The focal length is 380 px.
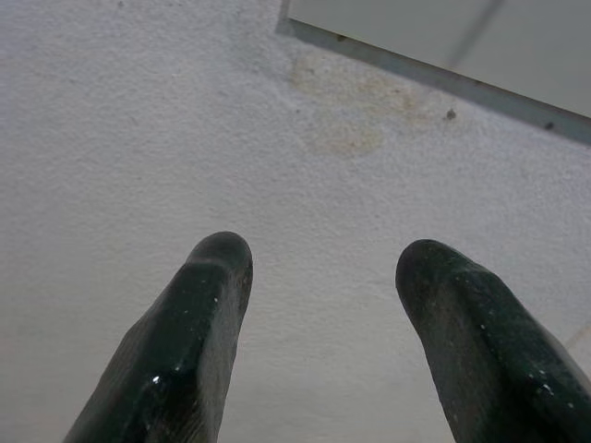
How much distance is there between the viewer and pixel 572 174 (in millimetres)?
201

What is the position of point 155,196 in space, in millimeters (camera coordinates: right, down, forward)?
(-77, -14, 201)

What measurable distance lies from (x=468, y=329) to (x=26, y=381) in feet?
1.091

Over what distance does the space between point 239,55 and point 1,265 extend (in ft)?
0.620

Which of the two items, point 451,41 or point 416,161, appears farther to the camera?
point 416,161

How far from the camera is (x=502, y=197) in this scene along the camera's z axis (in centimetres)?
20.8

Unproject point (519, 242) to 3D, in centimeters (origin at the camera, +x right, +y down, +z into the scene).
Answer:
(13.2, 1.2, 22.5)

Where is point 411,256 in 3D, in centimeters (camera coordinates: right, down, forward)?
(2.9, 0.9, 9.9)

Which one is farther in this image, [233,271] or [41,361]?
[41,361]

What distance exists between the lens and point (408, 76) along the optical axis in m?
0.172

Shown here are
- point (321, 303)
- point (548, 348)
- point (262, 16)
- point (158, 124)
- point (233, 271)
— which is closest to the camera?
point (548, 348)

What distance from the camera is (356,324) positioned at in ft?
0.847

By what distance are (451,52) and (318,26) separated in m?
0.060

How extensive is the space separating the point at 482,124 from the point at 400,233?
0.236ft

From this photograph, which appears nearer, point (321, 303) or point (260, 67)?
point (260, 67)

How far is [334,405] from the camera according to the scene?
30.7 centimetres

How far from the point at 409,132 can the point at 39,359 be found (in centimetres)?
29.1

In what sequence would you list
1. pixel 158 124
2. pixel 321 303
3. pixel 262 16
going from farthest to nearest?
pixel 321 303 > pixel 158 124 > pixel 262 16

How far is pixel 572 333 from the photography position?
271 millimetres

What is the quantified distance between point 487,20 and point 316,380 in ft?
0.836

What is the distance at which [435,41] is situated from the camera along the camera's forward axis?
0.533ft

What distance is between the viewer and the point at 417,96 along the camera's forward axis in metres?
0.177

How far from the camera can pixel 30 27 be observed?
156 millimetres
